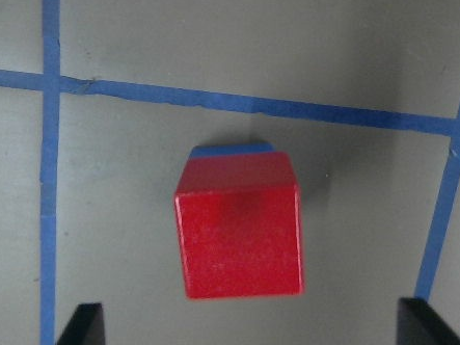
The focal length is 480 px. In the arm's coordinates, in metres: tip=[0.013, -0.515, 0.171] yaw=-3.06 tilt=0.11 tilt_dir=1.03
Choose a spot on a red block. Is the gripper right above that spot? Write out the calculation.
Red block: pixel (239, 238)
Going straight down, the gripper lands at: (246, 263)
Error right in the image ≈ -0.003 m
Error up in the image ≈ 0.010 m
Image right, in the arm's axes = (cos(yaw), sin(yaw)) = (cos(-3.06), sin(-3.06)) = (-0.997, -0.082)
Image up, in the arm's axes = (-sin(yaw), cos(yaw)) = (0.082, -0.997)
Move = error right × image right + error up × image up = -0.003 × (-0.997, -0.082) + 0.010 × (0.082, -0.997) = (0.004, -0.010) m
Target = tip + move = (0.013, -0.515) + (0.004, -0.010) = (0.017, -0.525) m
Length of the move = √(0.004² + (-0.010)²) = 0.011 m
Lined up (within 0.02 m)? 0.011 < 0.02, so yes
